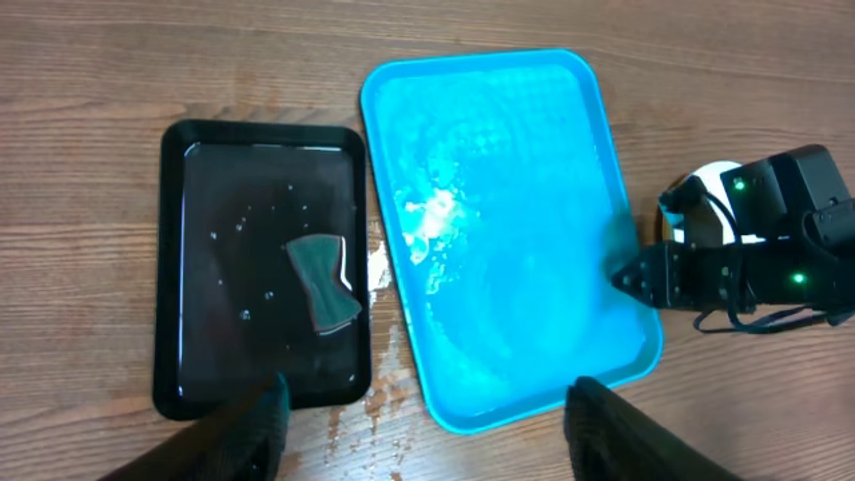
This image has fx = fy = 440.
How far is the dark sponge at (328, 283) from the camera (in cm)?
43.1
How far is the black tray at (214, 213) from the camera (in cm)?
41.5
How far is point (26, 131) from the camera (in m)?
0.40
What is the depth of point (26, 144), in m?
0.40
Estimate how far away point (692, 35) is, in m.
0.63
